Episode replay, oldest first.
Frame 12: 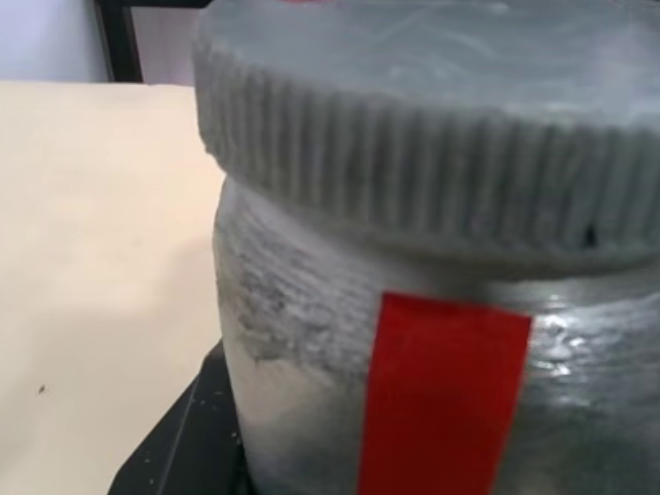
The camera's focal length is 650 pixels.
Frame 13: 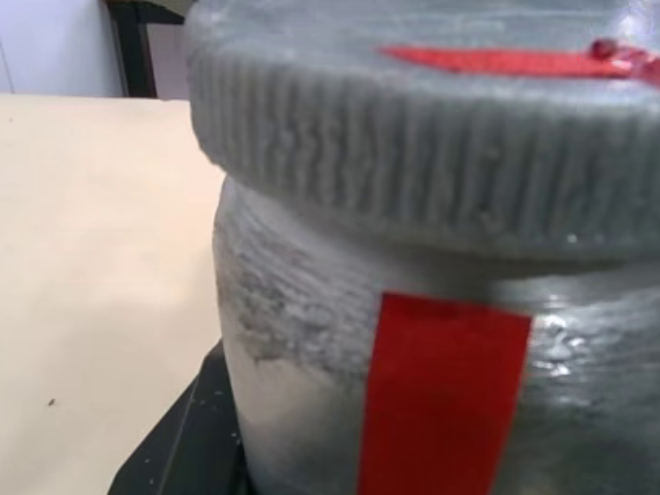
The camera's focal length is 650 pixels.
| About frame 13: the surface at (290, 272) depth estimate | 2.2 inches |
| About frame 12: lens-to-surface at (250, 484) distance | 2.4 inches |
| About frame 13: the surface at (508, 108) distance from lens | 1.9 inches |
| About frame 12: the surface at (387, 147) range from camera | 2.0 inches |
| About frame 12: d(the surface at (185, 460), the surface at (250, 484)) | 0.3 inches |
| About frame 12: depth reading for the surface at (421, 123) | 1.9 inches |
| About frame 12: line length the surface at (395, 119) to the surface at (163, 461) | 1.6 inches |
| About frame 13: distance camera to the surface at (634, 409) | 2.1 inches |
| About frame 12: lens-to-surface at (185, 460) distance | 2.4 inches |
